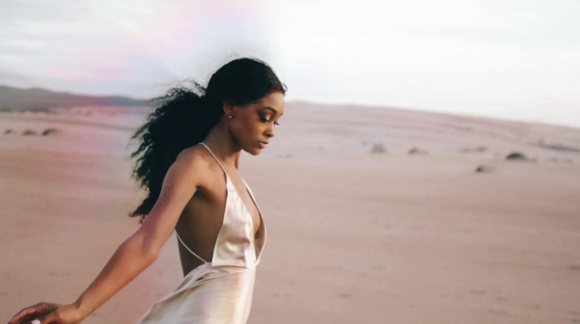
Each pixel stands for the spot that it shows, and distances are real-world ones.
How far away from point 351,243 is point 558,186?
7917 millimetres

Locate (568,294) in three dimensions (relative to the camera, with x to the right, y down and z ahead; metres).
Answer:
(2.43, 1.16, 6.46)

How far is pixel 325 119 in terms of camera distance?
32.5 m

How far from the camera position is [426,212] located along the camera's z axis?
10.8 metres

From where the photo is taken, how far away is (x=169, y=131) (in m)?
2.36

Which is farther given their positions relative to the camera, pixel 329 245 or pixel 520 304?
pixel 329 245

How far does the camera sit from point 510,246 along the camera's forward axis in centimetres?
845

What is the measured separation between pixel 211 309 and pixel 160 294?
383 cm

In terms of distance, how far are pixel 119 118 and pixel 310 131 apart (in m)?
7.71

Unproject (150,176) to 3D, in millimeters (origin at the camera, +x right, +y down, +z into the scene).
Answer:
(-436, 47, 2316)

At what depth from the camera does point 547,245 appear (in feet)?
28.4

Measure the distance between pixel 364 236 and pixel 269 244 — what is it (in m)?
1.34

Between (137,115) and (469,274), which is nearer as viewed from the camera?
(469,274)

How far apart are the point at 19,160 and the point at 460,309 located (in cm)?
1177

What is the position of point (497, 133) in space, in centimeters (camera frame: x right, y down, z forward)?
(864, -118, 3083)

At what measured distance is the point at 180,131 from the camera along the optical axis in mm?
2342

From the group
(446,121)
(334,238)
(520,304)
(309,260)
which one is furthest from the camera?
(446,121)

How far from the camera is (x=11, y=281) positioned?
592 cm

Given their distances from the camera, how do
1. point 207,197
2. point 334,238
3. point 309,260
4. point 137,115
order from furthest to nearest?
1. point 137,115
2. point 334,238
3. point 309,260
4. point 207,197

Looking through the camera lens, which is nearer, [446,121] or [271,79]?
[271,79]

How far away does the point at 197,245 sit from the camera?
2.07m

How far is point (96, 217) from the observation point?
9.23m

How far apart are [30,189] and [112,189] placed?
1240 mm
